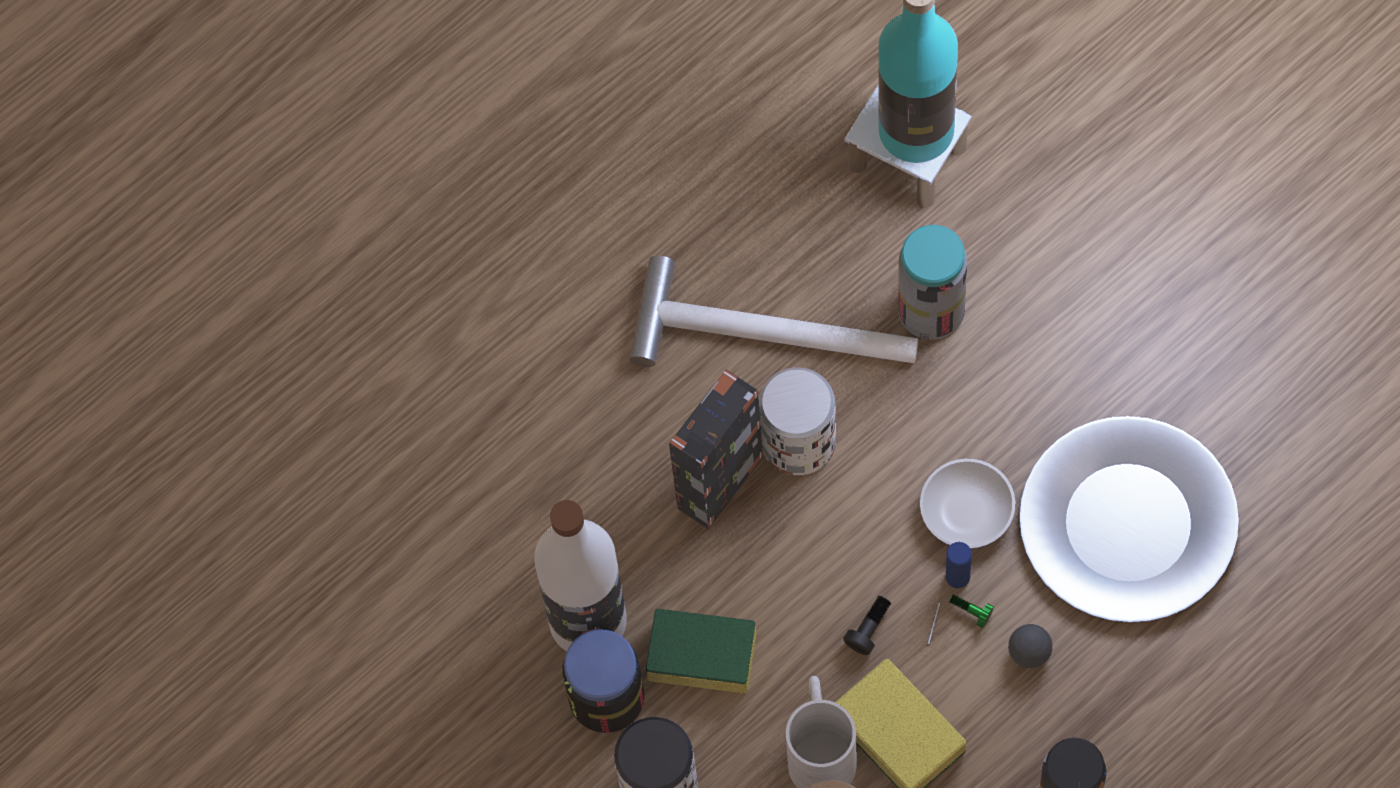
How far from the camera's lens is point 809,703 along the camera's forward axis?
397.8 centimetres

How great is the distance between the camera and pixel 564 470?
13.730ft

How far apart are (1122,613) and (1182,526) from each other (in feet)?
0.367

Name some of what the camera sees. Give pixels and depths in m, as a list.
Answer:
- bottle [578,576]: 3.922 m
- box [716,449]: 4.004 m

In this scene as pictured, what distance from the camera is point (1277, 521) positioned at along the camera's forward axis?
4.136 meters

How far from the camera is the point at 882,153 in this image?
422.1 centimetres

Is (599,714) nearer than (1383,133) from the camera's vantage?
Yes

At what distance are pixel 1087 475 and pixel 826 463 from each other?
25.6cm

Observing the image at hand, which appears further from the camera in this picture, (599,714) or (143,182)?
(143,182)

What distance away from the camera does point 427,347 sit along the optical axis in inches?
166.89

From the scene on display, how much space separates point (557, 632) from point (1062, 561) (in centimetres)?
49.6

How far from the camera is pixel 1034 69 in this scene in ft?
14.186

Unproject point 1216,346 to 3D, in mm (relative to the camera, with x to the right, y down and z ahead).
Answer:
(513, -47, 4205)

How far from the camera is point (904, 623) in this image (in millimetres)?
4113

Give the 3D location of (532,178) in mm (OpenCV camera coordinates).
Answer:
(-170, -219, 4302)

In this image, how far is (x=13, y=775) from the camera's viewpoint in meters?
4.093

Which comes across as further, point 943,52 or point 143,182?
point 143,182

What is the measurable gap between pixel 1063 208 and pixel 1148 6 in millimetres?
244
